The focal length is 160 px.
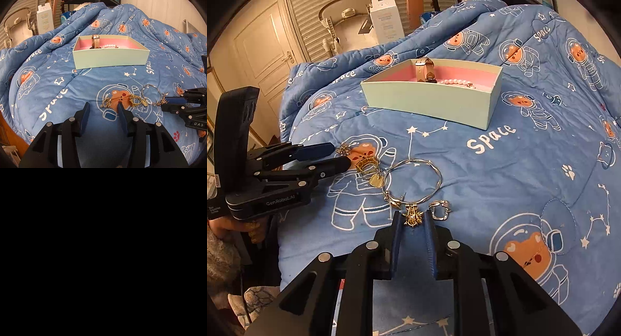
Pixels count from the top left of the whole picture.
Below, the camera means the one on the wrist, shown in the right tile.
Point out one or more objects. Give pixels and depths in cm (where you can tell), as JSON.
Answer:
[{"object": "silver ring", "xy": [440, 211]}, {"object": "gold charm", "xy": [413, 218], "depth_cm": 11.9}]

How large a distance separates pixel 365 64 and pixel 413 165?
1.183 feet

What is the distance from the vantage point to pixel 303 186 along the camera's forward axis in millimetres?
101

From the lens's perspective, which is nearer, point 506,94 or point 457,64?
point 506,94

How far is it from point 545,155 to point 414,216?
156mm

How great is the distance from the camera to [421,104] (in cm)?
19.2

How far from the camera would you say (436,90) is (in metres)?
0.164

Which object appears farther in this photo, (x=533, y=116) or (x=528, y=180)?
(x=533, y=116)

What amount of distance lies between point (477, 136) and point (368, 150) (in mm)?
125

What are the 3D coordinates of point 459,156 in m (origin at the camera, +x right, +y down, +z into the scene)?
(0.045, -0.017, 0.151)

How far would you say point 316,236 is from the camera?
0.371 ft

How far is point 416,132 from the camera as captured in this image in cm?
18.3

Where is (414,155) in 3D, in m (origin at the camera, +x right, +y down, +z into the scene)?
(0.001, -0.019, 0.161)

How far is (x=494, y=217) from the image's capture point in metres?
0.110

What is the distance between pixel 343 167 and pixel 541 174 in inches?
8.11

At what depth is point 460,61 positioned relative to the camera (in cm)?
23.4

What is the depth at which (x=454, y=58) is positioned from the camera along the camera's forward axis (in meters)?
0.308

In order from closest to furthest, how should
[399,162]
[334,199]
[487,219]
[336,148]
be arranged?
1. [487,219]
2. [334,199]
3. [399,162]
4. [336,148]
